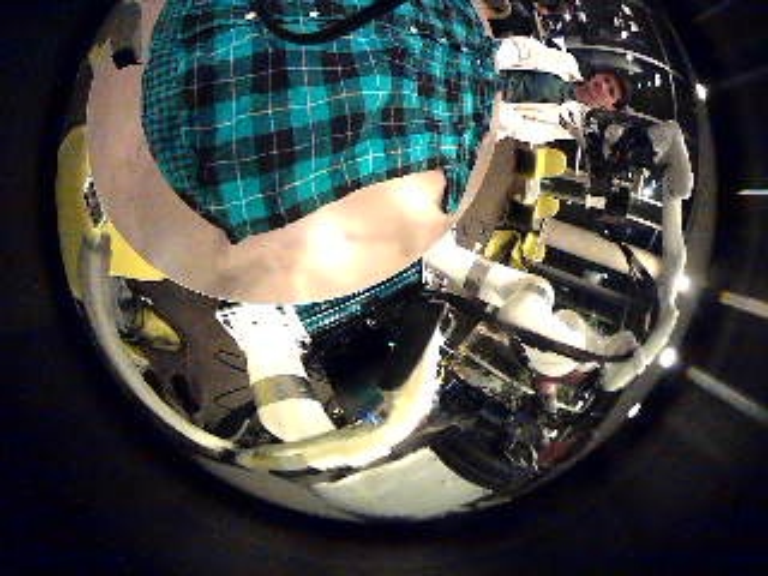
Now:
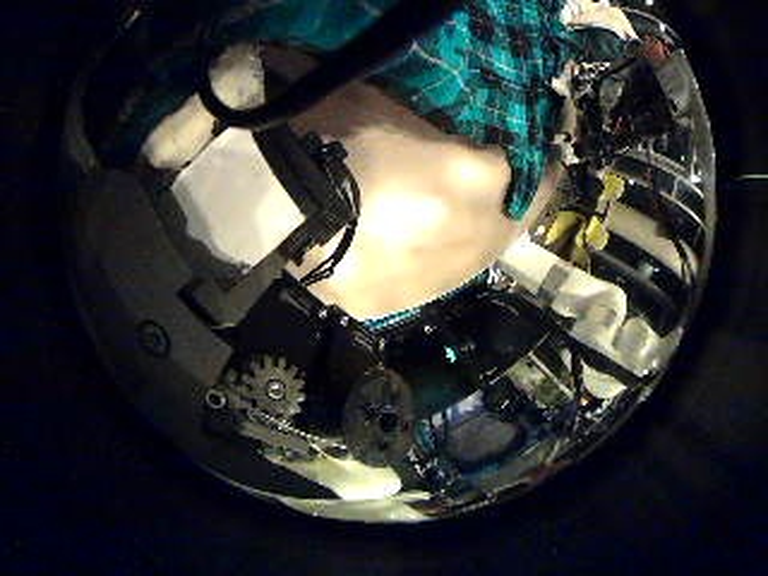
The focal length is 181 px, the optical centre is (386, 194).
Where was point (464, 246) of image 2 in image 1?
[393, 239]
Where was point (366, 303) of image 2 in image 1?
[315, 285]
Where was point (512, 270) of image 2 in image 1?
[441, 268]
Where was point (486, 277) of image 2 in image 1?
[419, 277]
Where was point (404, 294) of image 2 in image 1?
[346, 278]
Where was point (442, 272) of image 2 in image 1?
[377, 261]
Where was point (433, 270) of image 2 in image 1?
[369, 258]
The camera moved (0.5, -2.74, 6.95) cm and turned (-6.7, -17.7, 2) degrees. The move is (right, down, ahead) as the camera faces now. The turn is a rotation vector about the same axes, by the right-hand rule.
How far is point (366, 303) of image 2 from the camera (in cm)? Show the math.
Same point in image 1: (315, 285)
Lens distortion: too large to triangulate
Estimated depth ≈ 19.7 cm
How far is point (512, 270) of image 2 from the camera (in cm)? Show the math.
Same point in image 1: (441, 268)
Lens distortion: too large to triangulate
Estimated depth ≈ 32.4 cm
